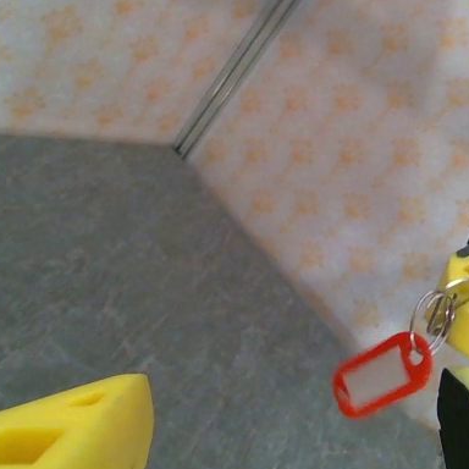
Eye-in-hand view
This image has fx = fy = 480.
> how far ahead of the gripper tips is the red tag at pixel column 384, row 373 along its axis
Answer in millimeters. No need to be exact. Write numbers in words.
Sixty-three millimetres
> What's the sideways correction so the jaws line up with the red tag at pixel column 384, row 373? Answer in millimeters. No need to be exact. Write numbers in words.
Right by thirty-one millimetres
